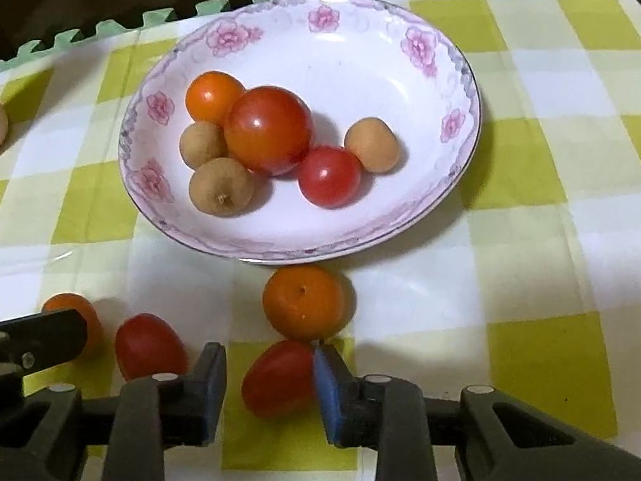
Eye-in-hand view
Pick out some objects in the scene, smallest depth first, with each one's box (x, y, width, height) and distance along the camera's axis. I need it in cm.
- red tomato: [241, 340, 74, 78]; 17.5 cm
- orange citrus fruit: [262, 265, 84, 77]; 18.7 cm
- red tomato: [115, 313, 73, 68]; 18.9 cm
- red tomato: [298, 146, 64, 62]; 20.6 cm
- brown round fruit: [345, 117, 55, 57]; 20.8 cm
- red tomato: [224, 86, 89, 90]; 20.8 cm
- brown round fruit: [189, 157, 66, 60]; 21.0 cm
- brown round fruit: [179, 121, 48, 49]; 23.0 cm
- orange citrus fruit: [185, 71, 60, 56]; 23.7 cm

